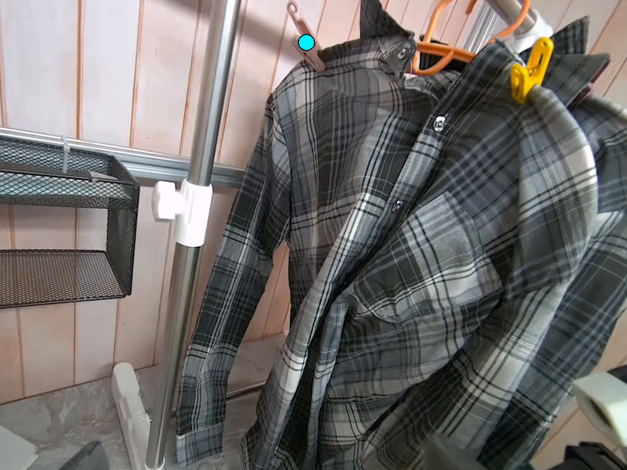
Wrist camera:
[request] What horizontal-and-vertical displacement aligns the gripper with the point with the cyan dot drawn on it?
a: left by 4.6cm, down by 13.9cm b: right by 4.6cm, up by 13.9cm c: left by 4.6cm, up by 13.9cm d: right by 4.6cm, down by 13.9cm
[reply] b
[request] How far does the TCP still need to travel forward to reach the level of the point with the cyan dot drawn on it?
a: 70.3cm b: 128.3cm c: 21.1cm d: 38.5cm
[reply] d
